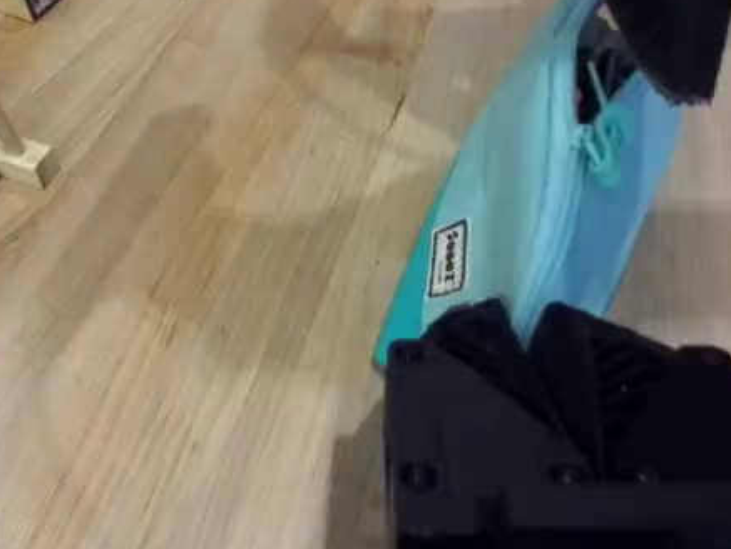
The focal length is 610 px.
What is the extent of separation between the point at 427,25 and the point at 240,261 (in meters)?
0.21

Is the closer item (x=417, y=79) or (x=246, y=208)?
(x=246, y=208)

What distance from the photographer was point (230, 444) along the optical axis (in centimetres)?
23.9

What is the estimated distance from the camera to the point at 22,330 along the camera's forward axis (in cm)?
25.4

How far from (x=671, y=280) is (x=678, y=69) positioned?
16.0 centimetres

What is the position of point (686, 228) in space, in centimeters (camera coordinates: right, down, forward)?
(17.1, -2.4, 32.1)

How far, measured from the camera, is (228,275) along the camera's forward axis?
27.7cm

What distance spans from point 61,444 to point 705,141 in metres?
0.37

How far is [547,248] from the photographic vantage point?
0.678 ft

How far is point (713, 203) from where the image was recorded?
1.091ft

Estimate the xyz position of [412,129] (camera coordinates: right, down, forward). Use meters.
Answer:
(0.026, -0.080, 0.337)

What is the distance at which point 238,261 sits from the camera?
28.2 cm

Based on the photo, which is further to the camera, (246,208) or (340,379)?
(246,208)

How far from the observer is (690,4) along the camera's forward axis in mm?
168

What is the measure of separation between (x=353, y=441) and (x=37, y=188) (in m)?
0.19

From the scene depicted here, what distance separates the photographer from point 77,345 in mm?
253

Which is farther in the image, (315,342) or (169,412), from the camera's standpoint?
(315,342)

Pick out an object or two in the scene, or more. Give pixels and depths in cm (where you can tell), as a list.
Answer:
- fabric (531, 323)
- wooden stand (2, 154): 27.9 cm
